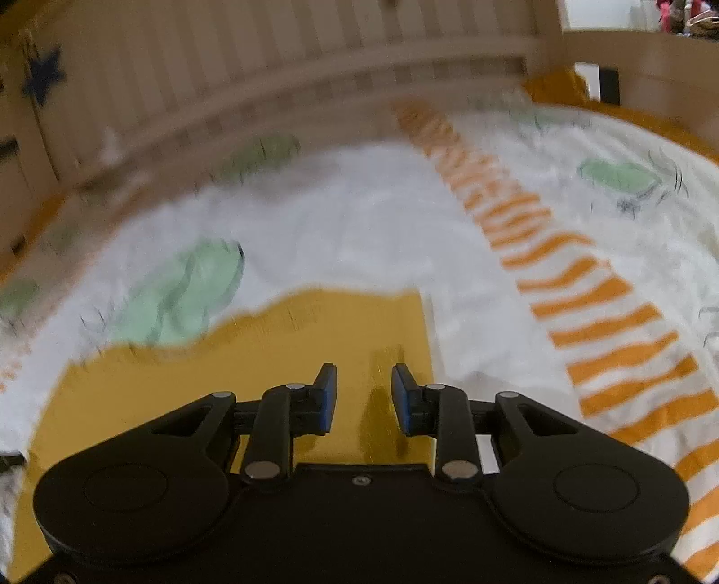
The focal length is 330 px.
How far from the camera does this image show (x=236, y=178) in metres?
0.688

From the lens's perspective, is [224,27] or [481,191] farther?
[224,27]

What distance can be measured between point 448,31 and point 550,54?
325 mm

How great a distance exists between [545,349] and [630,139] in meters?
0.449

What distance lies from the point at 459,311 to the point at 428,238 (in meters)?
0.110

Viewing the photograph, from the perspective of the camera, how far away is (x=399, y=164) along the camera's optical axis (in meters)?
0.524

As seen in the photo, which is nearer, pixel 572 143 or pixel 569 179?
pixel 569 179

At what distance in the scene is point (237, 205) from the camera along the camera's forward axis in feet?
1.832

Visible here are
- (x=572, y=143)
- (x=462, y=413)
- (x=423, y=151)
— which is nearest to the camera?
(x=462, y=413)

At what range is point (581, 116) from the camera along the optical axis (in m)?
0.478

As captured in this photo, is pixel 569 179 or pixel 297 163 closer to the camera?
pixel 569 179

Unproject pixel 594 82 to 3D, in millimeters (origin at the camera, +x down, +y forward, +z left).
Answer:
(-570, 600, -621)

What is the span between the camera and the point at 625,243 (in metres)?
0.239

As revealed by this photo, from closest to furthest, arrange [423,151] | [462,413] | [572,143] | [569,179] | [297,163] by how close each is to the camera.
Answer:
[462,413] → [569,179] → [572,143] → [423,151] → [297,163]

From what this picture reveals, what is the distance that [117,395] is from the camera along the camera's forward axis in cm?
24.4

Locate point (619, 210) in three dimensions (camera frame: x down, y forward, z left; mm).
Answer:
(-94, 283, -284)

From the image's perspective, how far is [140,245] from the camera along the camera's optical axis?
0.568m

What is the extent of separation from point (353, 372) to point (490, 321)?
0.097 metres

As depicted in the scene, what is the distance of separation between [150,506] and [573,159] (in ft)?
1.820

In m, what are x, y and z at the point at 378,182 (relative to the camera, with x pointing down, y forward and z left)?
(-0.164, 0.470, -0.023)

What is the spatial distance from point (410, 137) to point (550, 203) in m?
0.403

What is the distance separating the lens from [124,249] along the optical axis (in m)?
0.571

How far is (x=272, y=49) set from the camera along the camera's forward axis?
0.767m
